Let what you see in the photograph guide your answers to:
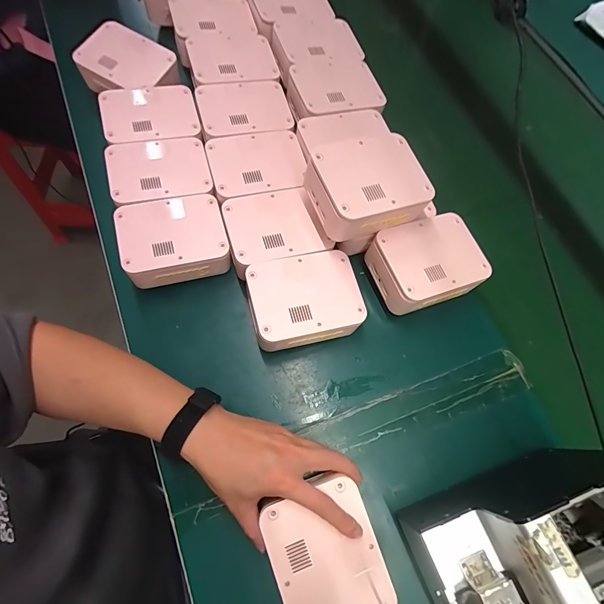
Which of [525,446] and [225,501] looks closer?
[225,501]

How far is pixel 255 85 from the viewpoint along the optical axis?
535mm

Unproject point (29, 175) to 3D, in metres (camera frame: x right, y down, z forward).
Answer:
(-0.833, -0.381, 1.066)

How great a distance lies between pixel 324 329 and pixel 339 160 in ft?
0.607

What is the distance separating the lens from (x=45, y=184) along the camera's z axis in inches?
43.63

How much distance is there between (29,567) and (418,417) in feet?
1.222

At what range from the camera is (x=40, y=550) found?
0.229m

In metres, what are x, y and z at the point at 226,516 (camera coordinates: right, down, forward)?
(-0.082, 0.234, 0.350)

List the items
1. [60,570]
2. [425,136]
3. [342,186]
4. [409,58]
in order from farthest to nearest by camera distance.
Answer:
[425,136]
[409,58]
[342,186]
[60,570]

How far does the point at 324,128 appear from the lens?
49.8 centimetres

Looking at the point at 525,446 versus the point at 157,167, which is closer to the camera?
the point at 525,446

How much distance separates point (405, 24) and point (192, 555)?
1.073 m

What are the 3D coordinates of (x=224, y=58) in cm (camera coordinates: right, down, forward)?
(-11.3, -35.2, 53.2)

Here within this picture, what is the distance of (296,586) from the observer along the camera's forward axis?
28.3cm

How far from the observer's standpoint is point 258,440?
1.006 feet

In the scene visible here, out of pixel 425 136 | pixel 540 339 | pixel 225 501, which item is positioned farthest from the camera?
pixel 425 136

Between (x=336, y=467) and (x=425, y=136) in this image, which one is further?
(x=425, y=136)

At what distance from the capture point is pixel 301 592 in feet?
0.928

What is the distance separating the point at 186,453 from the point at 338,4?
84.5cm

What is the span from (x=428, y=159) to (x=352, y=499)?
3.437ft

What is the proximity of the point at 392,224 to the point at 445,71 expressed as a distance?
0.754m

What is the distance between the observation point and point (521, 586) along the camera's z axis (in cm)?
26.5

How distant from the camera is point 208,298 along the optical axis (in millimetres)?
446
